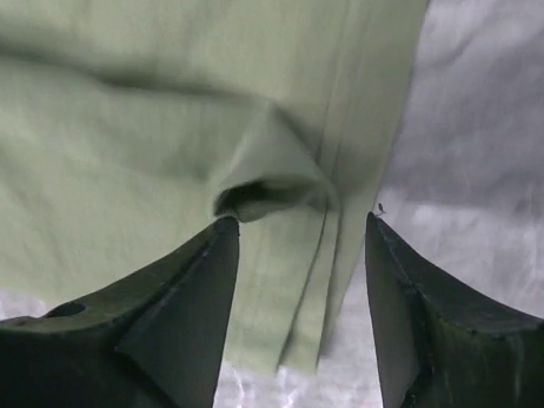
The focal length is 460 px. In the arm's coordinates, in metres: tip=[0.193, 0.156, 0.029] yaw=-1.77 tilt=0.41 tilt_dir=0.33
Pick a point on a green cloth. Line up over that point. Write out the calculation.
Green cloth: at (219, 0)
Spot straight below the gripper: (311, 201)
Error right in the image ≈ -0.030 m
Error up in the image ≈ 0.065 m
Image right, in the arm's axes = (cos(yaw), sin(yaw)) = (cos(-1.77), sin(-1.77)) = (-0.198, -0.980)
Image up, in the arm's axes = (-sin(yaw), cos(yaw)) = (0.980, -0.198)
Move = error right × image right + error up × image up = -0.030 × (-0.198, -0.980) + 0.065 × (0.980, -0.198) = (0.070, 0.017) m
New position = tip + move = (0.193, 0.156) + (0.070, 0.017) = (0.263, 0.173) m
Distance to move = √(0.070² + 0.017²) = 0.072 m
Already lined up (within 0.02 m)? 0.072 ≥ 0.02, so no
